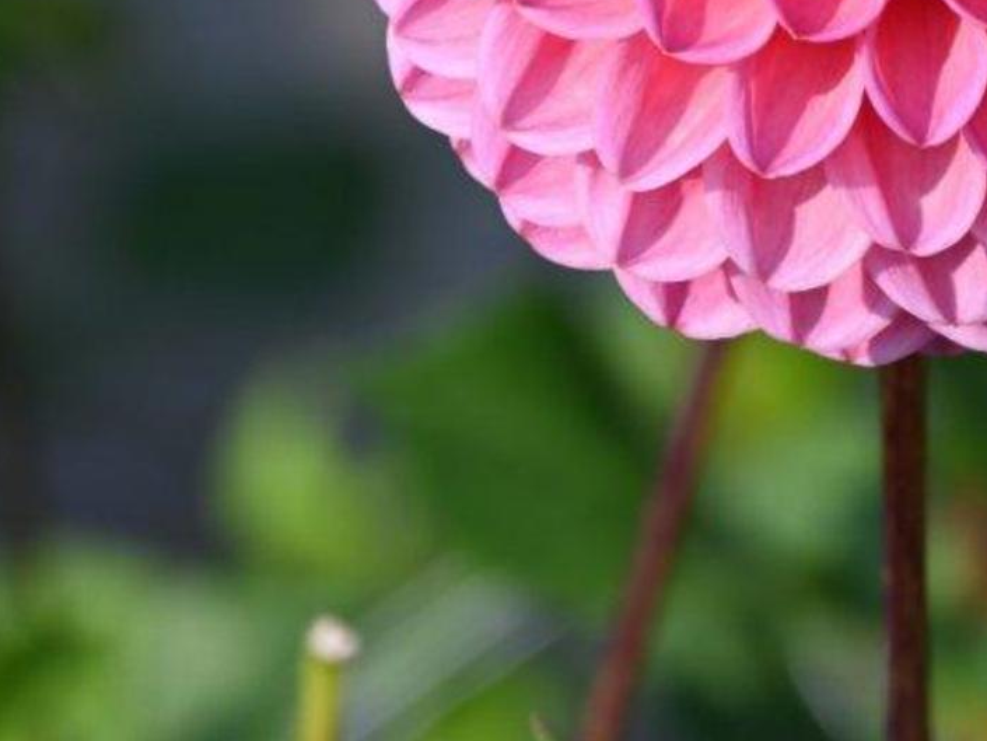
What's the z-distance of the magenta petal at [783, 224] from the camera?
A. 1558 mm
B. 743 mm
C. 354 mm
C.
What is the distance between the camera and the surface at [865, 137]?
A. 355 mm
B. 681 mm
A.
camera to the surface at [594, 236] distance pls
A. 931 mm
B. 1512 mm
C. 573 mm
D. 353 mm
D.
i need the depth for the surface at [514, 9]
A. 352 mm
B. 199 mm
A.
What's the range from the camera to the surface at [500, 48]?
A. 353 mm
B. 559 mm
A.
